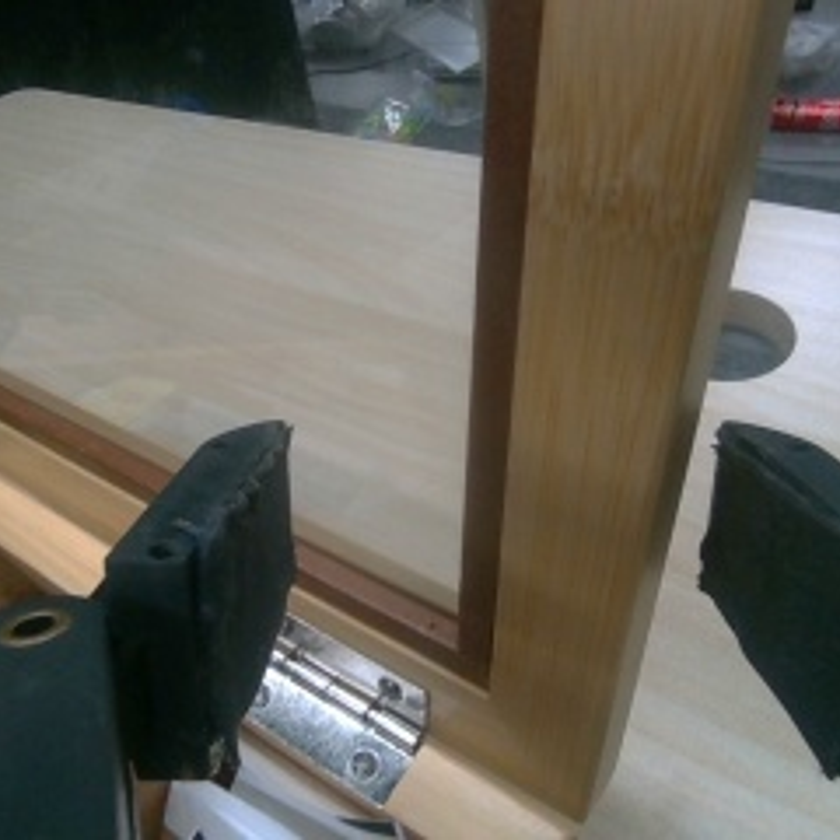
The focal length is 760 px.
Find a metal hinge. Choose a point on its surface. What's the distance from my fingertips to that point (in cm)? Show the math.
Where the fingertips would meet: pixel (492, 464), depth ~ 11.2 cm
Metal hinge: pixel (337, 708), depth ~ 13.0 cm
Ahead = object depth - fingertip depth = 13.0 - 11.2 = 1.8 cm
Right of the fingertips ~ -2.5 cm
Down from the fingertips ~ 4.3 cm
Straight-line distance = sqrt(ahead**2 + right**2 + down**2) = sqrt(1.8**2 + (-2.5)**2 + 4.3**2) = 5.3 cm
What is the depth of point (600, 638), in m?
0.10
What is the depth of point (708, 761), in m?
0.18
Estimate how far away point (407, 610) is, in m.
0.12
